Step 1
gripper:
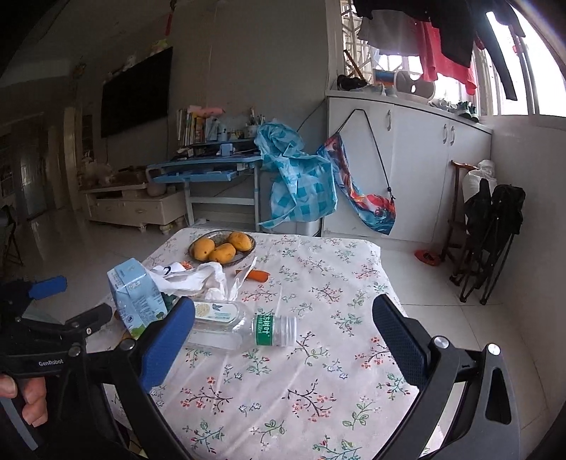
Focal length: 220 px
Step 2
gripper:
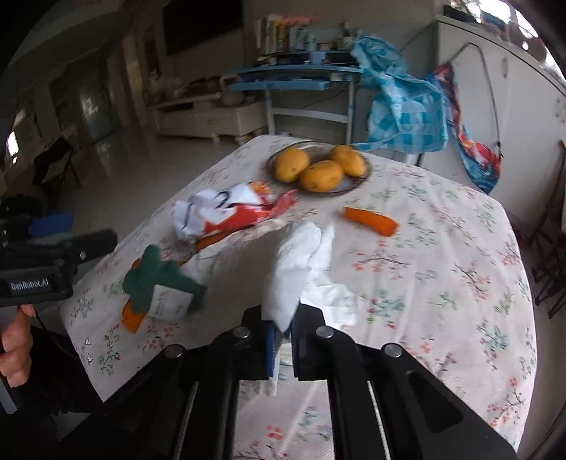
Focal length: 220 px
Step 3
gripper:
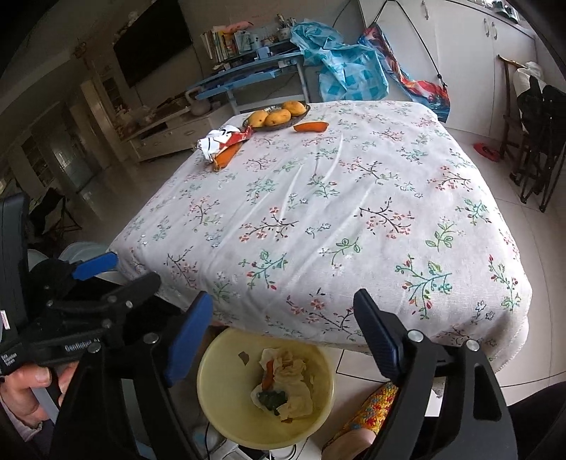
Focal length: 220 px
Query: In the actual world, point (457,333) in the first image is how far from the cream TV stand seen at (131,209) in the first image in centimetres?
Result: approximately 231.9 centimeters
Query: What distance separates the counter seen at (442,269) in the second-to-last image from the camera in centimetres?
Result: approximately 17.4 centimeters
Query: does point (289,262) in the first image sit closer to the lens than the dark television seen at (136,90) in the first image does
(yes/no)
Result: yes
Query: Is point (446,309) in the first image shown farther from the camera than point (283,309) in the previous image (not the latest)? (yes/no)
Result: yes
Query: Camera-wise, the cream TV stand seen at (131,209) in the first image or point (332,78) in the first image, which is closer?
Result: point (332,78) in the first image
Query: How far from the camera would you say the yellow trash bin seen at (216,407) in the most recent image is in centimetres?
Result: approximately 25.7 centimeters
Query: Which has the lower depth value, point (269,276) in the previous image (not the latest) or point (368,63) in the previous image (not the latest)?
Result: point (269,276) in the previous image (not the latest)
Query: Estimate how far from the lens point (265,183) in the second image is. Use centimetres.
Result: approximately 29.2 centimeters
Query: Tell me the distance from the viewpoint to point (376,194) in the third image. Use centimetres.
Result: approximately 19.9 centimeters
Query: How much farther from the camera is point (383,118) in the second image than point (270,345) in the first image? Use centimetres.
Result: 53.7 centimeters
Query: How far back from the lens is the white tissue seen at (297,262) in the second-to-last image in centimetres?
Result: approximately 10.0 centimeters
